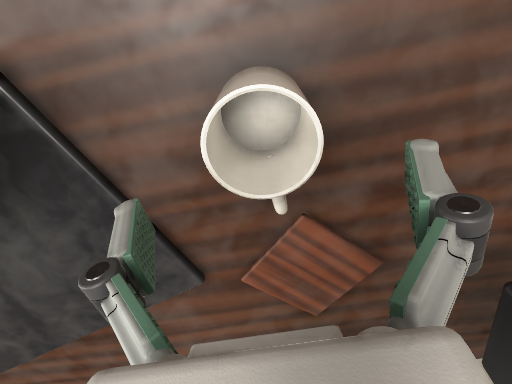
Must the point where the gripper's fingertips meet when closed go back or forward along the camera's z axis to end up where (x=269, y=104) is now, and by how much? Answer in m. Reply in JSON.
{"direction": "forward", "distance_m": 0.125}

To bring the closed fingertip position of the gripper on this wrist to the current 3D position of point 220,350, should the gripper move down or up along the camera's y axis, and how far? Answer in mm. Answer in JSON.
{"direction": "down", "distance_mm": 36}

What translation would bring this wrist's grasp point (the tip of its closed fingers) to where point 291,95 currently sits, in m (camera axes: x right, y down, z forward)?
(0.017, -0.063, 0.038)

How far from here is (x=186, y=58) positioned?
0.27 metres

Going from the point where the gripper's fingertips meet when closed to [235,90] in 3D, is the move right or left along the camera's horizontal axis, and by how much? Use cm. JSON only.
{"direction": "left", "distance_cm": 2.0}

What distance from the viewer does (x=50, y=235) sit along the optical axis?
14.12 inches

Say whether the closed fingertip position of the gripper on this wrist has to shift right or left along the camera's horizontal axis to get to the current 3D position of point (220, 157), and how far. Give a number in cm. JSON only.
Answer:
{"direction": "left", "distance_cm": 3.7}

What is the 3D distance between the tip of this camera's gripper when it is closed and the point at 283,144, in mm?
154

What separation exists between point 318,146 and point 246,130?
0.10 m

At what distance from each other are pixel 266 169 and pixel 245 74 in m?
0.08

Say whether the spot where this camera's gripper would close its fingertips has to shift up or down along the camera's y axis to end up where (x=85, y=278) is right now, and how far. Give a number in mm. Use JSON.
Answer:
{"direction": "down", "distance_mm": 34}

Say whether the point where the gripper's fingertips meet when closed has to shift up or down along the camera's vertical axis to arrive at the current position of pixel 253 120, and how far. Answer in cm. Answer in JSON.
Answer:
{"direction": "up", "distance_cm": 7.0}

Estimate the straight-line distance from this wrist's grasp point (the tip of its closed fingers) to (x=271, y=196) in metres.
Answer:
0.08

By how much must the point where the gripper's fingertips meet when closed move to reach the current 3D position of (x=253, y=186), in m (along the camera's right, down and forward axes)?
(-0.009, -0.003, 0.090)

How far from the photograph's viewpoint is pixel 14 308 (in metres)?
0.43

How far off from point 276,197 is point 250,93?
0.351 feet

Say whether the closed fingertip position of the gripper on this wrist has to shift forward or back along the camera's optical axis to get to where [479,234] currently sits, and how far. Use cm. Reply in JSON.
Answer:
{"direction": "back", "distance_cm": 6.6}

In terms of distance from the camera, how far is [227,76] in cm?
27.6

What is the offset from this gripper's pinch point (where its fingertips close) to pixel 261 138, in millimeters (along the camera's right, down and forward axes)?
(-1, -54, 144)

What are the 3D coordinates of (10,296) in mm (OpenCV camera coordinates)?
(-348, 148, 419)
